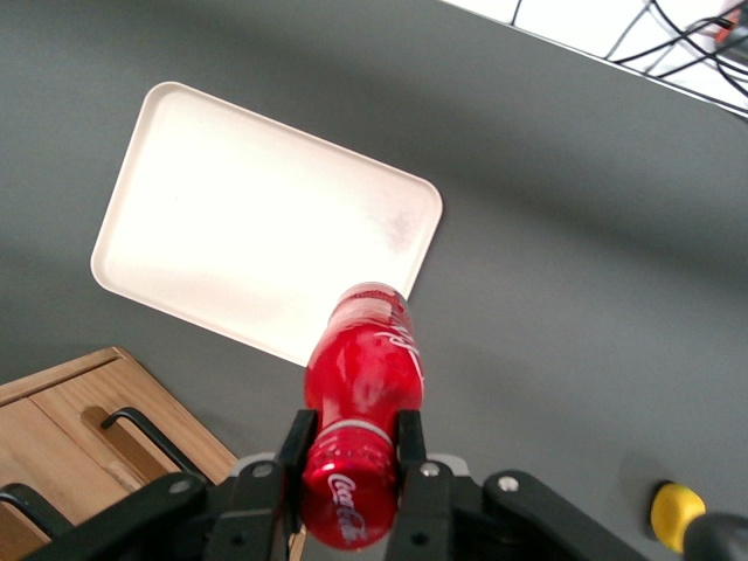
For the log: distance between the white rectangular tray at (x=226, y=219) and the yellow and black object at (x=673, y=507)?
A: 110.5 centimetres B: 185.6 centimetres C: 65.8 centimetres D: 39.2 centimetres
C
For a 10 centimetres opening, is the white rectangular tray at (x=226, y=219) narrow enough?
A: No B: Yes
A
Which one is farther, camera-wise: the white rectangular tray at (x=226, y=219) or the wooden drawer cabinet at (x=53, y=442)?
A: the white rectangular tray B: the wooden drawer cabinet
A
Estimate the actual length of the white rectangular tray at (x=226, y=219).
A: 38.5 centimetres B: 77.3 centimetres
A
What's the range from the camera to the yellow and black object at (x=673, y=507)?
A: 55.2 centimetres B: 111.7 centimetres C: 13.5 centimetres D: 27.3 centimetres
A
